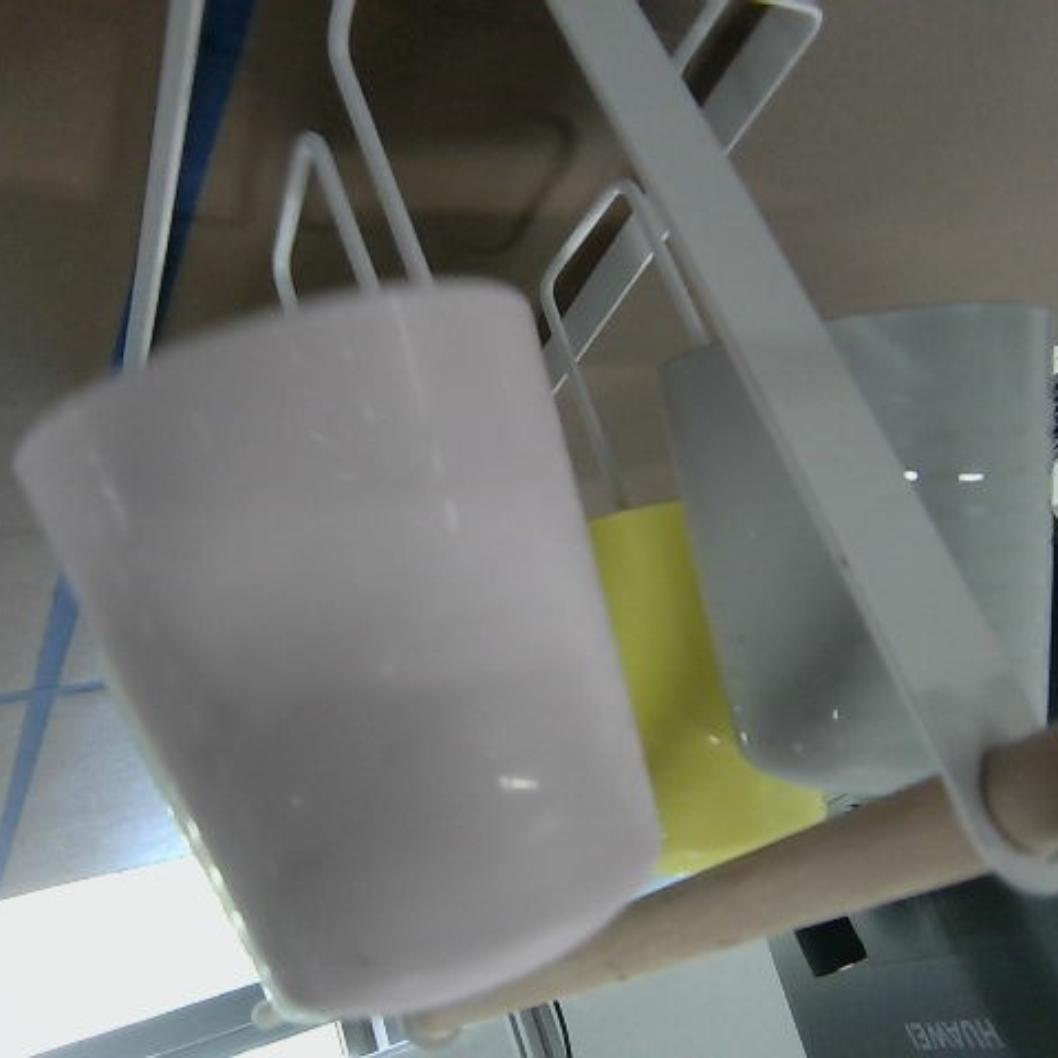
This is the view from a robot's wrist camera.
(1) What's the minimum gripper opening that fits around the white cup at [311, 519]? Tell me briefly.
Solution: Looks like 77 millimeters.
(2) Compute the norm of the vector from the white cup at [311, 519] to the yellow cup at [724, 810]. Tell me briefly.
Solution: My estimate is 139 millimeters.
(3) Say which is more distant from the camera: the white cup at [311, 519] or the yellow cup at [724, 810]. Tell me briefly.
Solution: The yellow cup is more distant.
